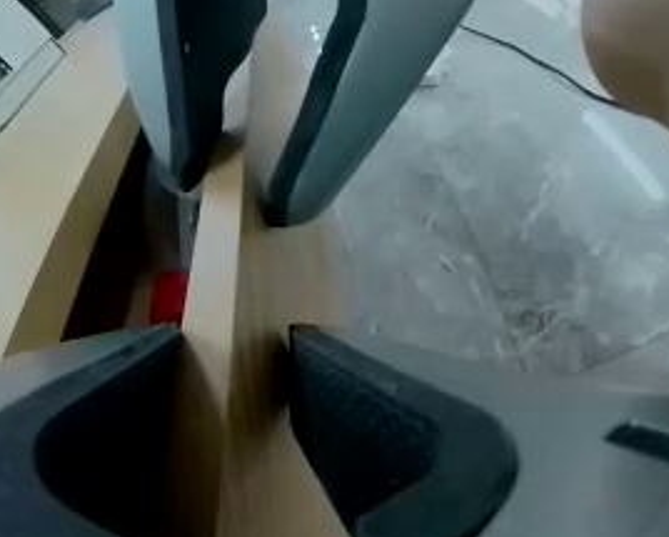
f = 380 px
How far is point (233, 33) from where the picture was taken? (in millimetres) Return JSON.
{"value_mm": 107}
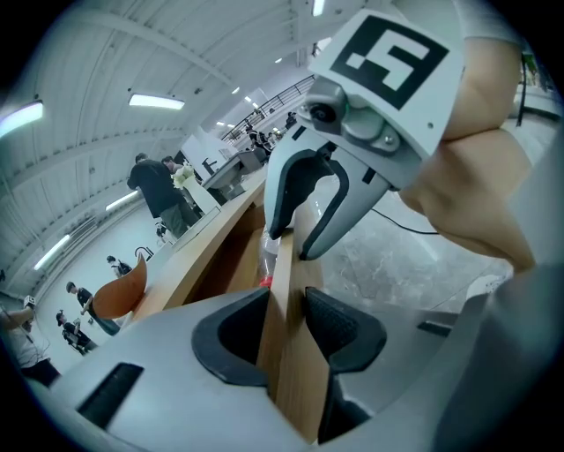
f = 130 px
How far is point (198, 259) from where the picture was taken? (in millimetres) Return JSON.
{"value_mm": 149}
